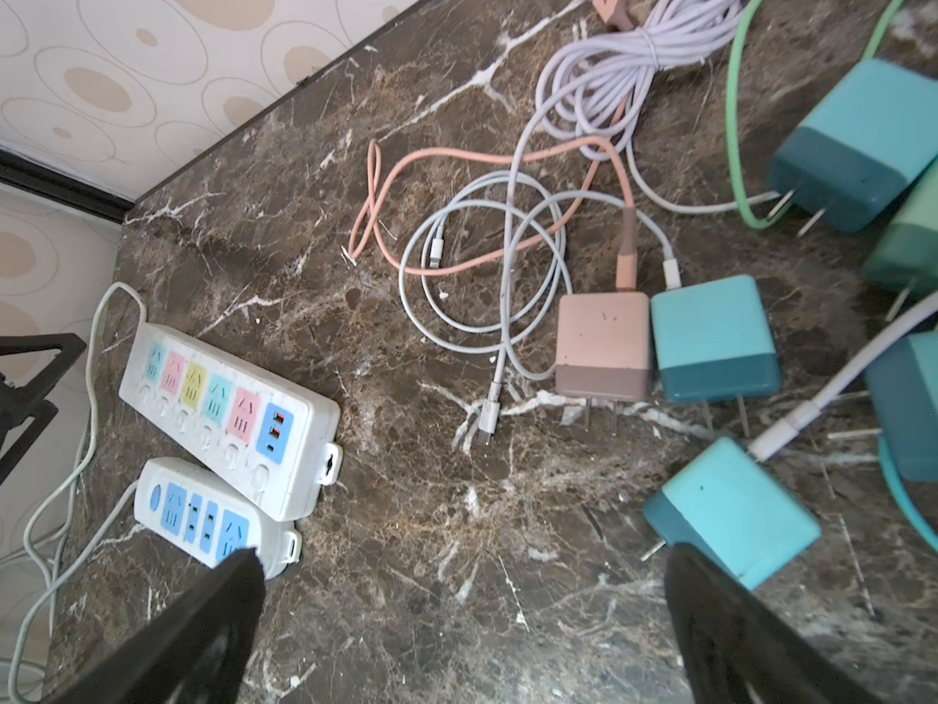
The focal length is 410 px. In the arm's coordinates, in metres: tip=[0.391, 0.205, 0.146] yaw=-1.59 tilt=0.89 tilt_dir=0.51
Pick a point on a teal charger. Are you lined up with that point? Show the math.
Teal charger: pixel (888, 119)
Spot straight below the gripper: (601, 506)
Offset right in the picture ~ 0.122 m
Offset up in the picture ~ 0.130 m
Picture right, in the arm's axes = (cos(yaw), sin(yaw)) = (cos(-1.59), sin(-1.59)) = (-0.019, -1.000)
Picture up, in the arm's axes = (-sin(yaw), cos(yaw)) = (1.000, -0.019)
Move = offset right * picture right + offset up * picture up = 0.122 * (-0.019, -1.000) + 0.130 * (1.000, -0.019) = (0.128, -0.124) m
Target = tip + move = (0.391, 0.205) + (0.128, -0.124) = (0.519, 0.081) m
Distance to move = sqrt(0.128**2 + (-0.124)**2) = 0.178 m
Lined up (within 0.02 m)? 0.178 >= 0.02, so no
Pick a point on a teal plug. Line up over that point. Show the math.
Teal plug: pixel (720, 508)
Spot straight below the gripper: (601, 506)
Offset right in the picture ~ 0.051 m
Offset up in the picture ~ 0.004 m
Picture right, in the arm's axes = (cos(yaw), sin(yaw)) = (cos(-1.59), sin(-1.59)) = (-0.019, -1.000)
Picture up, in the arm's axes = (-sin(yaw), cos(yaw)) = (1.000, -0.019)
Move = offset right * picture right + offset up * picture up = 0.051 * (-0.019, -1.000) + 0.004 * (1.000, -0.019) = (0.003, -0.051) m
Target = tip + move = (0.391, 0.205) + (0.003, -0.051) = (0.394, 0.154) m
Distance to move = sqrt(0.003**2 + (-0.051)**2) = 0.051 m
Lined up to begin with (within 0.02 m)? 0.051 >= 0.02, so no
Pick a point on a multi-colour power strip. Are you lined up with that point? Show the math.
Multi-colour power strip: pixel (250, 423)
Spot straight below the gripper: (601, 506)
Offset right in the picture ~ -0.248 m
Offset up in the picture ~ 0.044 m
Picture right, in the arm's axes = (cos(yaw), sin(yaw)) = (cos(-1.59), sin(-1.59)) = (-0.019, -1.000)
Picture up, in the arm's axes = (-sin(yaw), cos(yaw)) = (1.000, -0.019)
Move = offset right * picture right + offset up * picture up = -0.248 * (-0.019, -1.000) + 0.044 * (1.000, -0.019) = (0.049, 0.247) m
Target = tip + move = (0.391, 0.205) + (0.049, 0.247) = (0.440, 0.452) m
Distance to move = sqrt(0.049**2 + 0.247**2) = 0.252 m
Lined up (within 0.02 m)? 0.252 >= 0.02, so no
